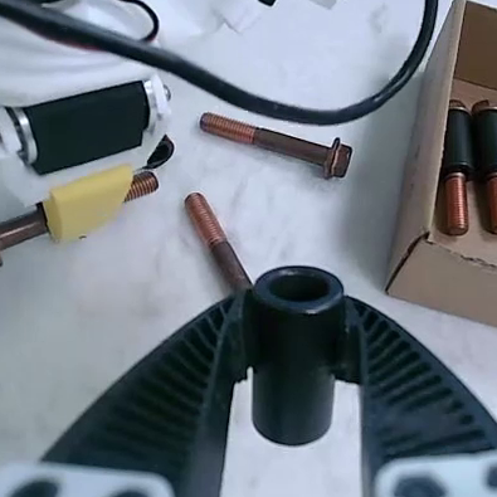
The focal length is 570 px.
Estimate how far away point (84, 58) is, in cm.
14.1
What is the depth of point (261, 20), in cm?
33.1
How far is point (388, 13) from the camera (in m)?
0.35
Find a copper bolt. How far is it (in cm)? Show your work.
Position in the image: (335, 159)
Opposite edges: (211, 134), (348, 161)
Size in pixels = sqrt((348 - 211)**2 + (161 - 134)**2) = 140 px
Actual size ~ 6.9 cm
Depth = focal length * actual size / size in pixels = 570 * 6.9 / 140 = 28.1 cm
